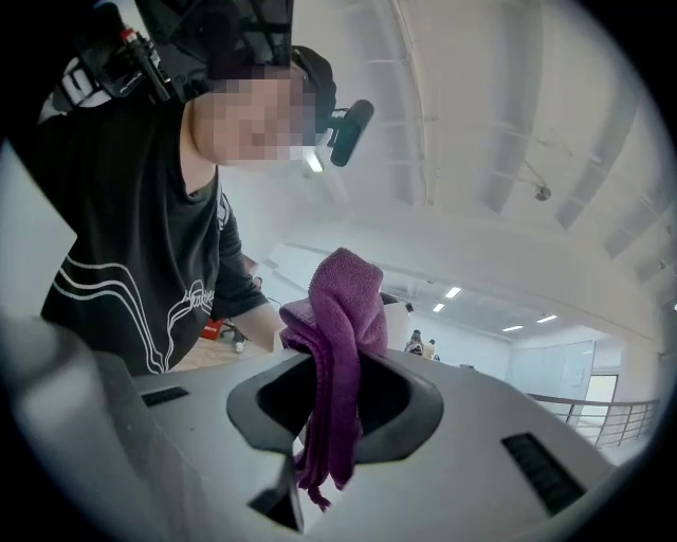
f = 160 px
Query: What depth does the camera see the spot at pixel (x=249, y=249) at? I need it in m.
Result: It's 3.21 metres away.
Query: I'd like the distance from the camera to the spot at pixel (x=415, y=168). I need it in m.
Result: Somewhere near 2.06 metres.
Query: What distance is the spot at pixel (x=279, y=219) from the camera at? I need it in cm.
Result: Maybe 362 centimetres.
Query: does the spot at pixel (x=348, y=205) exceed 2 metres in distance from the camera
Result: Yes
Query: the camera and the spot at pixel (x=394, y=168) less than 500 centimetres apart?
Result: Yes
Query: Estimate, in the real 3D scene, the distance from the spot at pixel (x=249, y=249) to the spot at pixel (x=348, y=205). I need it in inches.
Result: Around 93 inches, point to point.
